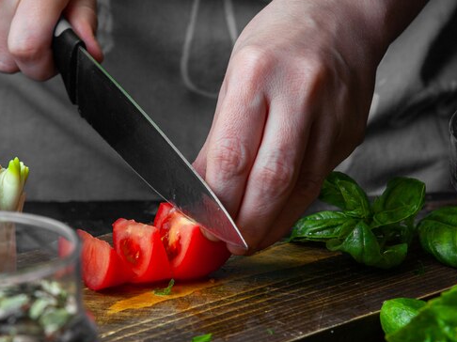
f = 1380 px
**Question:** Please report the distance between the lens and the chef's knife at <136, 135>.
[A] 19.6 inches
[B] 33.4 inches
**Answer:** [B]

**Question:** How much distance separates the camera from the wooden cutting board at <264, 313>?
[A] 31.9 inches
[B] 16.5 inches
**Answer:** [A]

